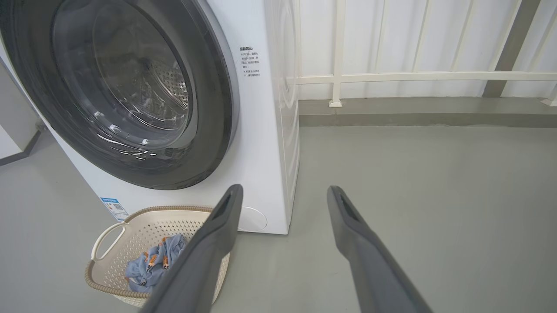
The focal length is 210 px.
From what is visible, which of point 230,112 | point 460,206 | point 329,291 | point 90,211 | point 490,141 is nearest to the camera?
point 230,112

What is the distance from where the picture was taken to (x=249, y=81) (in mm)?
361

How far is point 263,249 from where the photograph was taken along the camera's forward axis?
58.1 centimetres

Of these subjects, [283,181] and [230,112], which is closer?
[230,112]

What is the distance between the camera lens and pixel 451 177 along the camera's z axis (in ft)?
2.458

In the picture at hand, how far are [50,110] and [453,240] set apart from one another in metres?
0.999

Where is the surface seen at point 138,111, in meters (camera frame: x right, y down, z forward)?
(-0.323, -0.104, 0.494)

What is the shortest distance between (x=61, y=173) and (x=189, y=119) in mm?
1090

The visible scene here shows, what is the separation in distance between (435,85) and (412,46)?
0.280 meters

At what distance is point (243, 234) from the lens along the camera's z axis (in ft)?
2.062

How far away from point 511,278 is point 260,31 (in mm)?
731

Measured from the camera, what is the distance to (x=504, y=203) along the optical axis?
0.623m

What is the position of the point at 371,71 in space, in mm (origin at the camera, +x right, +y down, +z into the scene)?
(476, -427, 1082)

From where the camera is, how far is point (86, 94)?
45.2 cm

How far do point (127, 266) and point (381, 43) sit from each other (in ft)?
4.075

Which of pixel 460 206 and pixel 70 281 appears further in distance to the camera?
pixel 460 206

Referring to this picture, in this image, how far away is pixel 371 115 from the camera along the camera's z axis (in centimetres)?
108.6

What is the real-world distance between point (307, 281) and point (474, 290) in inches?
14.17

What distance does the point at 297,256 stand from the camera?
556mm

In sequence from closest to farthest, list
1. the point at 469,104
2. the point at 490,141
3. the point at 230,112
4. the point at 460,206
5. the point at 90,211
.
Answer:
the point at 230,112 → the point at 460,206 → the point at 90,211 → the point at 490,141 → the point at 469,104

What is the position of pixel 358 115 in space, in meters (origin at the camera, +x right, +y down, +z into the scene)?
(0.413, -0.203, 1.092)

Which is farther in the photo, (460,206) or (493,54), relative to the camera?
(493,54)

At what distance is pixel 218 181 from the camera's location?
51.1 centimetres
